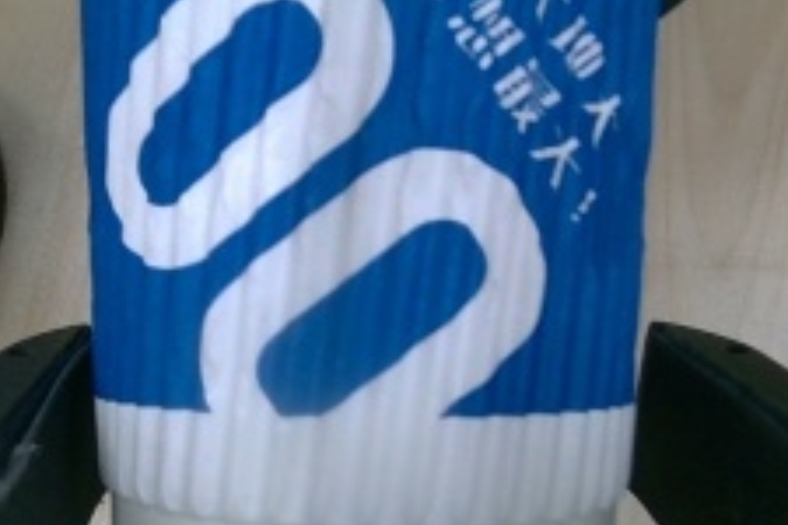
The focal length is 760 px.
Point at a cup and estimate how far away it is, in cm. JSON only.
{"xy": [369, 68], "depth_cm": 5.2}
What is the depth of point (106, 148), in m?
0.067
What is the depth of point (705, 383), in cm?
9.2
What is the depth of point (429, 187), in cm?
5.3
